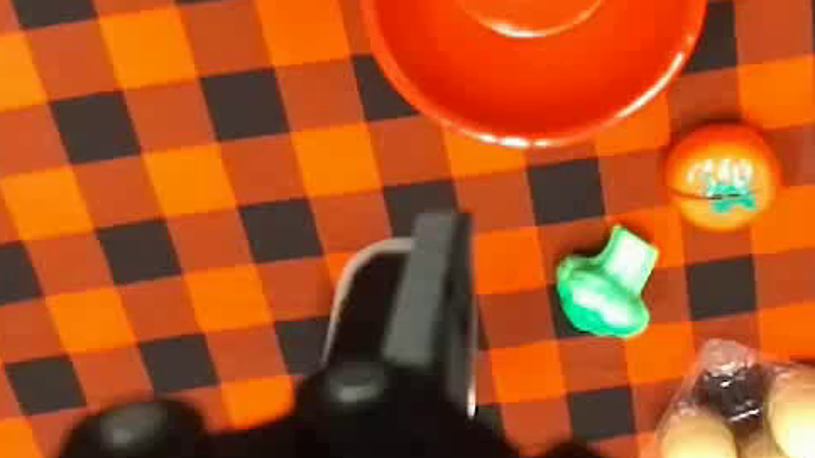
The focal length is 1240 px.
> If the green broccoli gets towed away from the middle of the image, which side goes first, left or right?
Right.
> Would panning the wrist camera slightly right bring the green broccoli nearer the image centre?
Yes.
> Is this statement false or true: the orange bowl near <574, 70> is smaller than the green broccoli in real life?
False.
